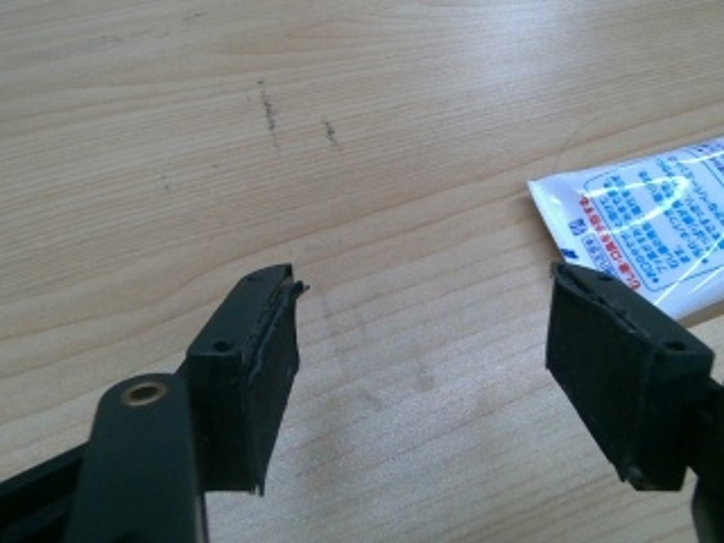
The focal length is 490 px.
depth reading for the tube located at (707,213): 141 millimetres.
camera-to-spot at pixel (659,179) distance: 150 millimetres.
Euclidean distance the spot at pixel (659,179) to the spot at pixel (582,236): 29 millimetres.
